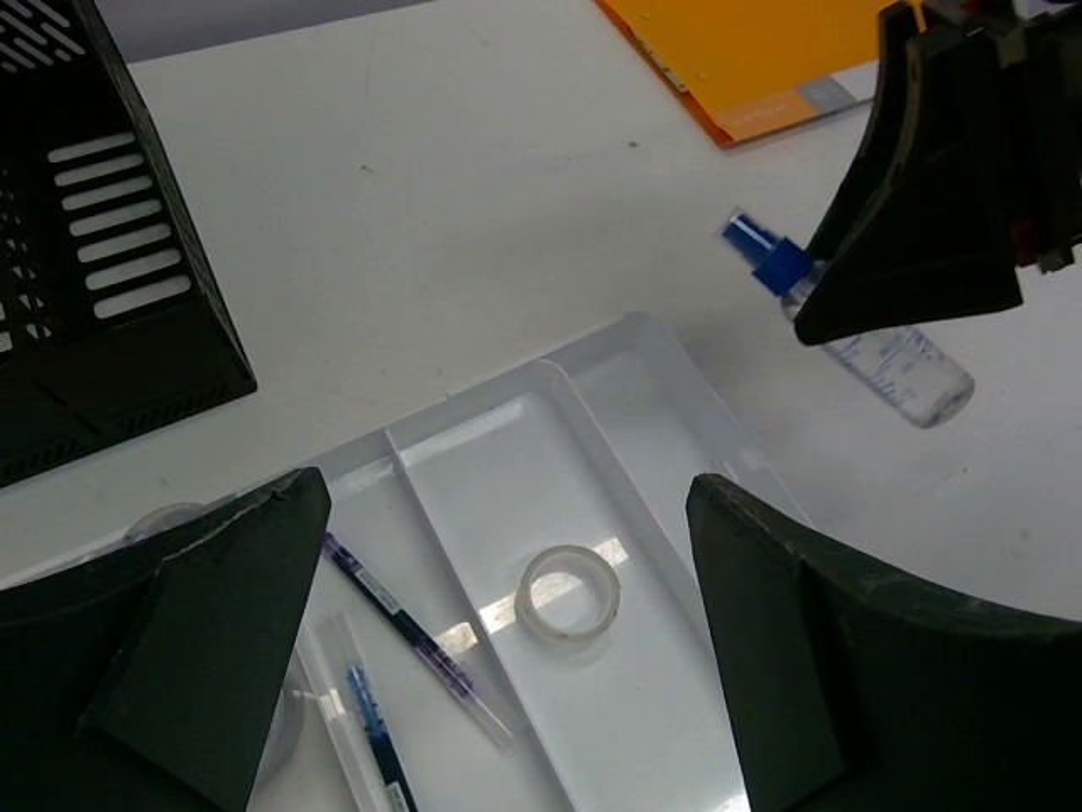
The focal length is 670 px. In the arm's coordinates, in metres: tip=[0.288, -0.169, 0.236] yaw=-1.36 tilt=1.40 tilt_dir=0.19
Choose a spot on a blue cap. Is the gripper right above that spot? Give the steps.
Blue cap: at (780, 261)
Going straight down, the gripper lands at: (473, 654)
Error right in the picture ≈ 0.122 m
Error up in the picture ≈ 0.142 m
Picture right, in the arm's axes = (cos(yaw), sin(yaw)) = (cos(-1.36), sin(-1.36)) = (0.209, -0.978)
Picture up, in the arm's axes = (-sin(yaw), cos(yaw)) = (0.978, 0.209)
Move = error right · picture right + error up · picture up = 0.122 · (0.209, -0.978) + 0.142 · (0.978, 0.209) = (0.164, -0.090) m
Target = tip + move = (0.288, -0.169) + (0.164, -0.090) = (0.452, -0.259) m
Distance to move = √(0.164² + (-0.090)²) = 0.187 m
Lined up (within 0.02 m)? 0.187 ≥ 0.02, so no
